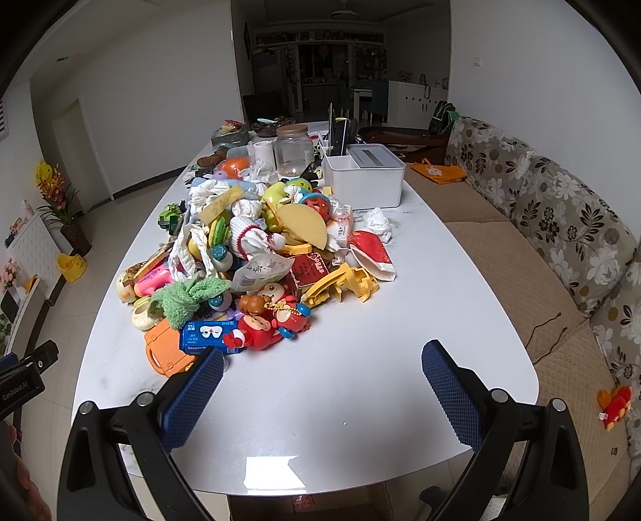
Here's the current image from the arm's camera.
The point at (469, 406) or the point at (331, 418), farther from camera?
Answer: The point at (331, 418)
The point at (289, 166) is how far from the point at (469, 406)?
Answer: 744 mm
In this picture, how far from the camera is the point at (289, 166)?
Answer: 687 mm
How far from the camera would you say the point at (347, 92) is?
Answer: 4309 mm
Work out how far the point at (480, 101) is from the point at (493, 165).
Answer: 710 mm
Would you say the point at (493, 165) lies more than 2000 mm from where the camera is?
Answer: No
